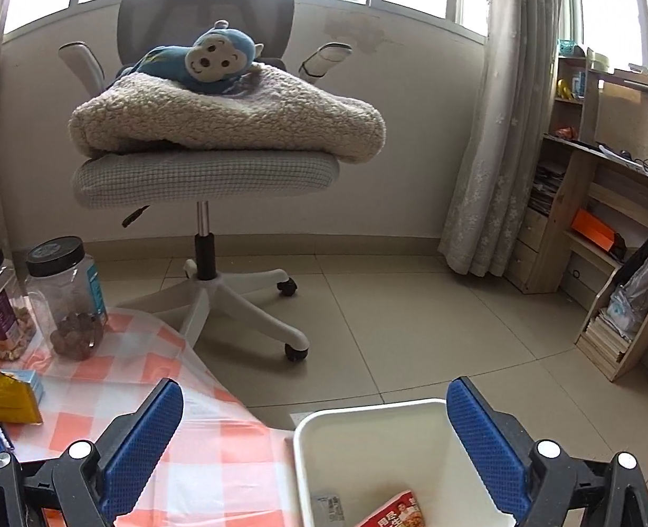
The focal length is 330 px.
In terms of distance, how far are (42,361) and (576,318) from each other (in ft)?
5.815

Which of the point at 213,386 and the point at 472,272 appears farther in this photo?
the point at 472,272

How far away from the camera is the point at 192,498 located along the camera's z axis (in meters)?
0.230

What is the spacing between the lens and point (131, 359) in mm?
379

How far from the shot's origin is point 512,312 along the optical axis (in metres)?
1.131

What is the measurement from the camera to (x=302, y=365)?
78.5 cm

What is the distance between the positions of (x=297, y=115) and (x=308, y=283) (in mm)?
742

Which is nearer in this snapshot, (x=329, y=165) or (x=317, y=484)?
(x=317, y=484)

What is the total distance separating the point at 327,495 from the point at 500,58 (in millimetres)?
1401

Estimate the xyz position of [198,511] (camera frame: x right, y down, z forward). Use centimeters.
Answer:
(-11.7, 22.7, 22.0)

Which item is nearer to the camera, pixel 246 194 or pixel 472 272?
pixel 246 194

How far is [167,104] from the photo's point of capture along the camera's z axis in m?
0.400

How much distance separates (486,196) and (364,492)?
1092mm

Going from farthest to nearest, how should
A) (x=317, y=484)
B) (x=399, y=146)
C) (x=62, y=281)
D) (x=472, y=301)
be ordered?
(x=399, y=146) > (x=472, y=301) > (x=317, y=484) > (x=62, y=281)

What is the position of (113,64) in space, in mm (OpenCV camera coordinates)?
(-759, -755, 841)

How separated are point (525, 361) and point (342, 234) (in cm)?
88.6

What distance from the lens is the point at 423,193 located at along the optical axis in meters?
1.386

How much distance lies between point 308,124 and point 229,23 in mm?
626

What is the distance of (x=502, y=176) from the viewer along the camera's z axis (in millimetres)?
1096

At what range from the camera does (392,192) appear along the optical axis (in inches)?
53.33

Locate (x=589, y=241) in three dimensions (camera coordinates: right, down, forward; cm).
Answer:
(116.9, -13.0, 108.1)

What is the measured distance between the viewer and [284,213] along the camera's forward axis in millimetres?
1292

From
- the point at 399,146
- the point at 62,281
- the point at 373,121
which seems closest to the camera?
the point at 62,281
